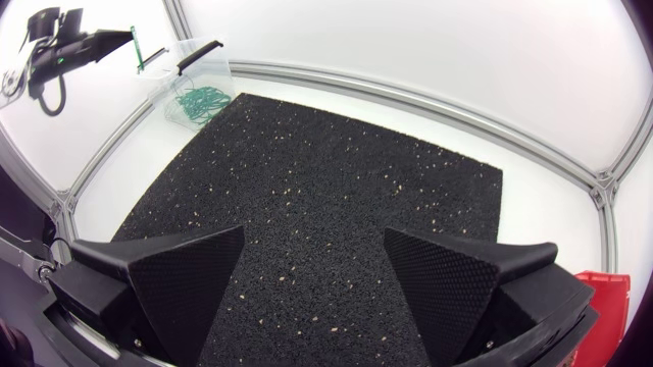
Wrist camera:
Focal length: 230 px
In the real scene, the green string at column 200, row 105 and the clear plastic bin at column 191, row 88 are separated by 55 mm, point to point.
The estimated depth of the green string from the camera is 481 mm.
